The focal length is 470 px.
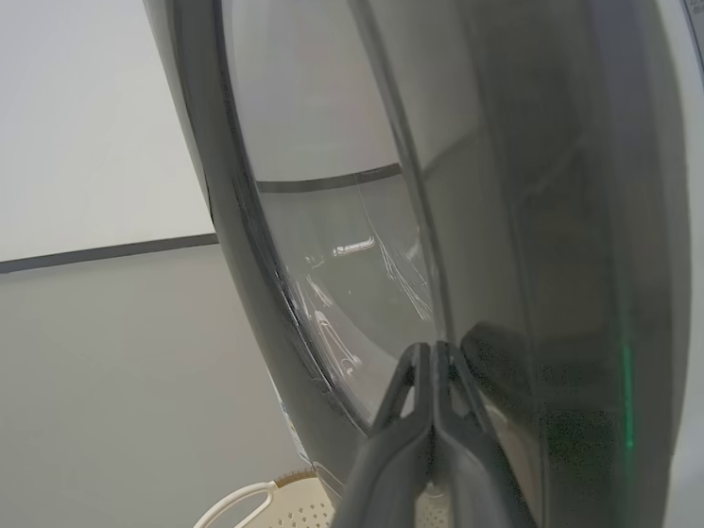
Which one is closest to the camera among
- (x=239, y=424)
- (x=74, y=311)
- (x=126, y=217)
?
(x=239, y=424)

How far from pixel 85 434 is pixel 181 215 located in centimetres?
88.0

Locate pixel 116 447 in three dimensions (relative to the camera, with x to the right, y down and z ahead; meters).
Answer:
(-0.376, 0.296, 0.780)

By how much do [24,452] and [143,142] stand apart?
968mm

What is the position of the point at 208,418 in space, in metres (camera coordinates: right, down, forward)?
(-0.239, 0.262, 0.804)

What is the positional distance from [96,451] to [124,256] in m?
0.981

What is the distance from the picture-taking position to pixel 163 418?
0.822 m

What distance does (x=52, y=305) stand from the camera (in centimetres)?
130.8

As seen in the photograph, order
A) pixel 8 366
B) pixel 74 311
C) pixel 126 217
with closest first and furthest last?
1. pixel 8 366
2. pixel 74 311
3. pixel 126 217

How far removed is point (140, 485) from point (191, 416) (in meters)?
0.143

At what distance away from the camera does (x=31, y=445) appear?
0.822 meters

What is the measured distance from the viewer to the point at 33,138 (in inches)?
59.75

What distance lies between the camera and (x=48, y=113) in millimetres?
1482

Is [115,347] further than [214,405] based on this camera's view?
Yes

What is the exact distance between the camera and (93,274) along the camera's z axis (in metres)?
1.511

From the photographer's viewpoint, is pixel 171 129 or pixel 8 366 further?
pixel 171 129

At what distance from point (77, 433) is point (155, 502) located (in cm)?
26.1

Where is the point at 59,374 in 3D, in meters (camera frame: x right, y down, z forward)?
(-0.601, 0.230, 1.019)

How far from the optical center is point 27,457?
2.602 ft

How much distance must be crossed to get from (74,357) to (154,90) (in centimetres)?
78.6

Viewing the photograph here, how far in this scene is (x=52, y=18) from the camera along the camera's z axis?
136.6cm

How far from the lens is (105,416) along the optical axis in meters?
0.860

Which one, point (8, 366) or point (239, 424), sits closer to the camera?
point (239, 424)
